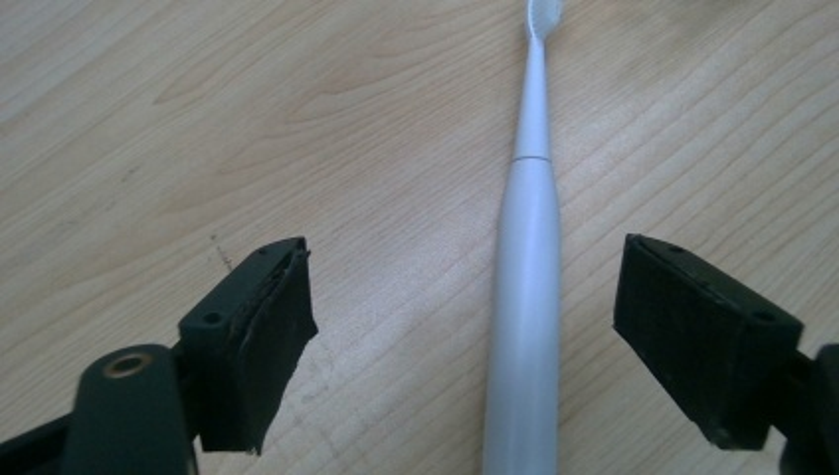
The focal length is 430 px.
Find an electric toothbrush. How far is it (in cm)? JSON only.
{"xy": [527, 287], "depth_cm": 16.0}
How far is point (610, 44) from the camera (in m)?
0.194
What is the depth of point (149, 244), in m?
0.201
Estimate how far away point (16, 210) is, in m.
0.214
